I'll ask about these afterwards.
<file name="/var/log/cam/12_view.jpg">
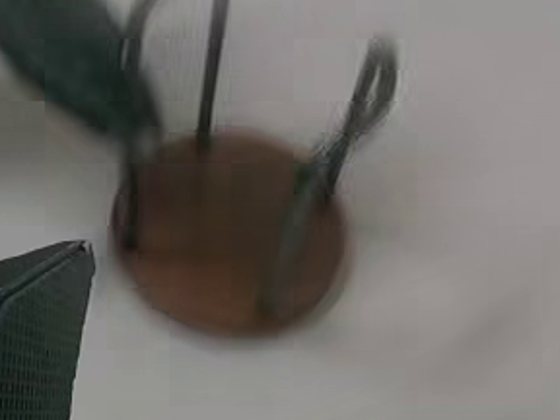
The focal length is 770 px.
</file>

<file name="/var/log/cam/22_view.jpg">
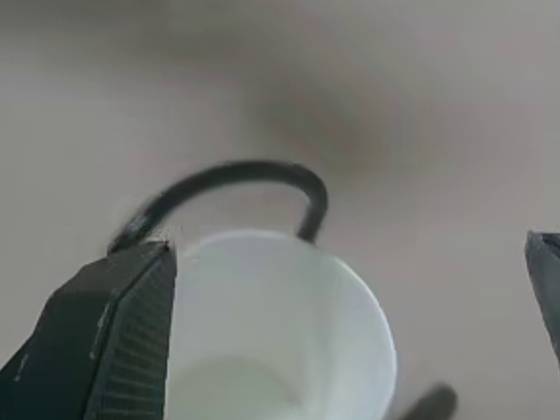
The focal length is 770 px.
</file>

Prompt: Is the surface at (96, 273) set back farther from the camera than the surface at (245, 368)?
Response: no

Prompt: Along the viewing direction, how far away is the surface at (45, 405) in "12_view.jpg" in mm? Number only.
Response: 85

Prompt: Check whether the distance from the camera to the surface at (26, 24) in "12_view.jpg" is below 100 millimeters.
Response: no

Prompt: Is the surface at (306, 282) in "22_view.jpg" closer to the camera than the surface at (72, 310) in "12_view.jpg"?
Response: no

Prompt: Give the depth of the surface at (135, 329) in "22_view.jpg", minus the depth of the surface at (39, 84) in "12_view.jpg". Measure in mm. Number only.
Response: -156

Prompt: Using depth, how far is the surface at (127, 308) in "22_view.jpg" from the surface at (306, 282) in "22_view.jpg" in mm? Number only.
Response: 163

